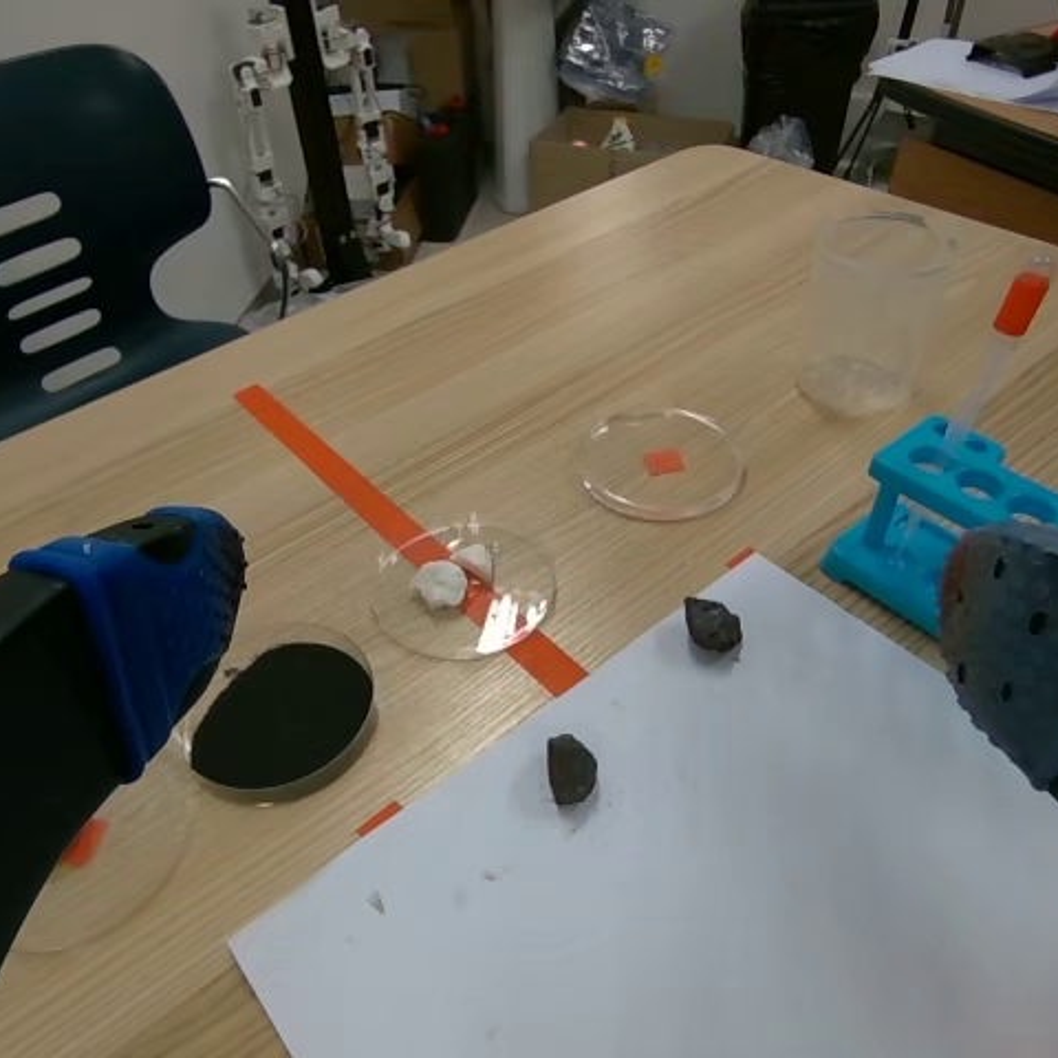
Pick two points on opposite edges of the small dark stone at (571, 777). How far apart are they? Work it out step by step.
Physical span ≈ 2.6 cm
Edge pixels: (571, 737), (571, 805)
Span in pixels = 805 − 737 = 68 px
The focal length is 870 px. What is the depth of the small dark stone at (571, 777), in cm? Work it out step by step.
Distance = focal length × physical span ÷ span in pixels = 870 × 2.6 ÷ 68 = 33.3 cm
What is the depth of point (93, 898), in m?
0.329
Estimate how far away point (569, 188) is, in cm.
234.7
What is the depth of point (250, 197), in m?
1.897
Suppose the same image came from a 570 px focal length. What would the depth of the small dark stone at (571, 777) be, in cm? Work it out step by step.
Distance = focal length × physical span ÷ span in pixels = 570 × 2.6 ÷ 68 = 21.8 cm
